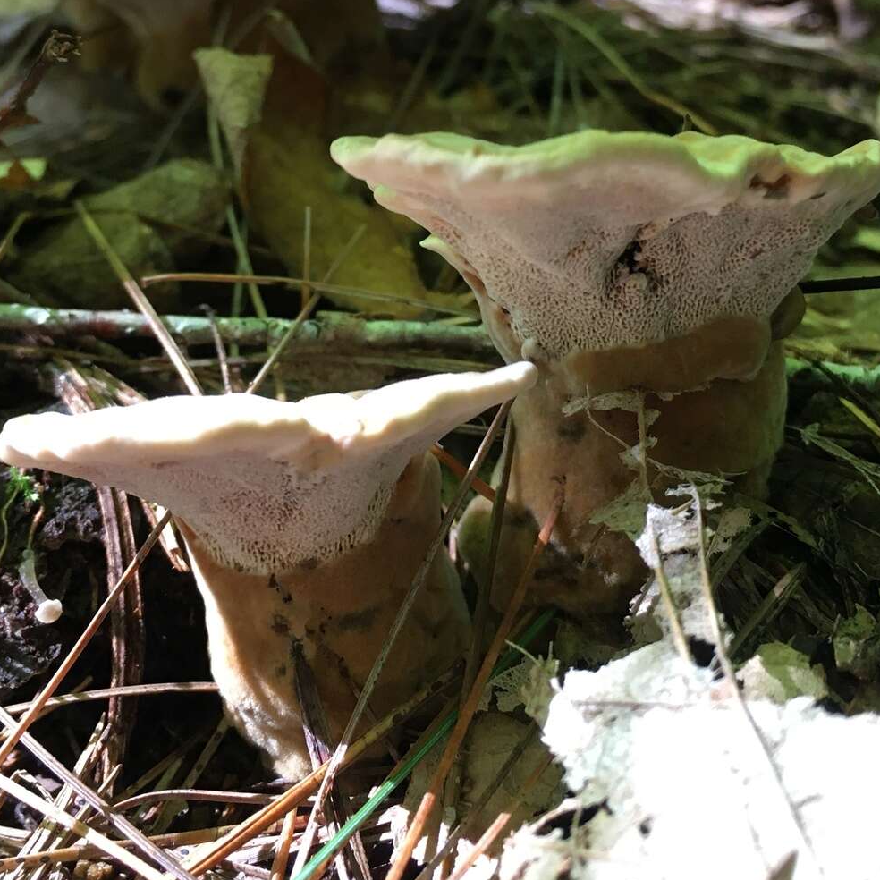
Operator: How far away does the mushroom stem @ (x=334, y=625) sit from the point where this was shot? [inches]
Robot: Estimated at 4.3 in.
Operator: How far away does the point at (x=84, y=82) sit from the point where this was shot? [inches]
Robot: Estimated at 7.6 in.
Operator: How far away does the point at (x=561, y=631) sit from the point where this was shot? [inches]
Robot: Estimated at 4.4 in.
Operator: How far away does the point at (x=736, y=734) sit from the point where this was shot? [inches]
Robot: Estimated at 3.6 in.
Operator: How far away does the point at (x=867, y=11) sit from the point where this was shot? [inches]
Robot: Estimated at 9.0 in.
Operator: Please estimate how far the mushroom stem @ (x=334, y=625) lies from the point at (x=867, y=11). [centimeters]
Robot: It comes to 16.5 cm.
